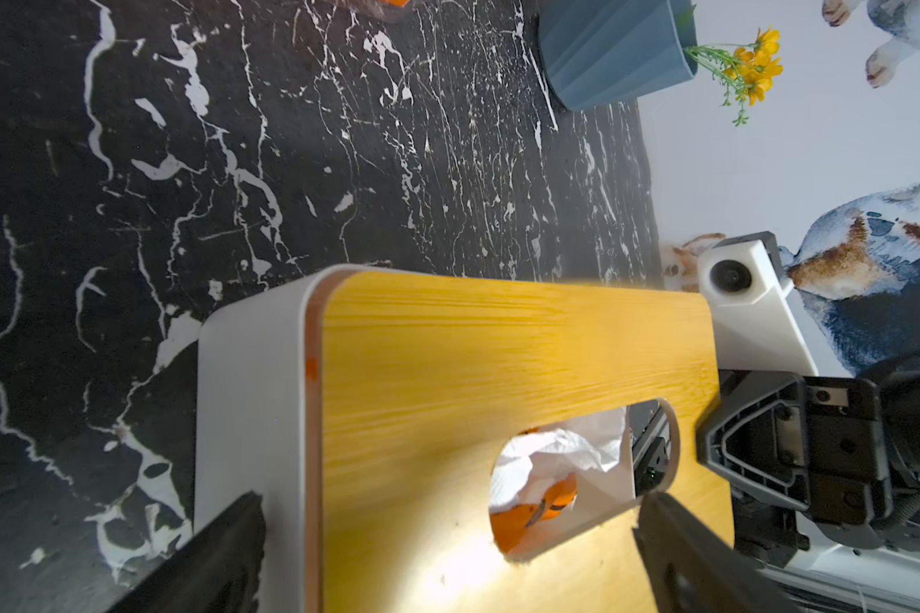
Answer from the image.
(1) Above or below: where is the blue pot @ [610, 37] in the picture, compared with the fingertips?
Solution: Above.
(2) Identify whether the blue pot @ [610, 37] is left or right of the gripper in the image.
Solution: Right.
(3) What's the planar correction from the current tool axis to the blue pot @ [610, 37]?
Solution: Right 136 mm / up 123 mm.
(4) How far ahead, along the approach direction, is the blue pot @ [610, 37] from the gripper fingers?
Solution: 341 mm.
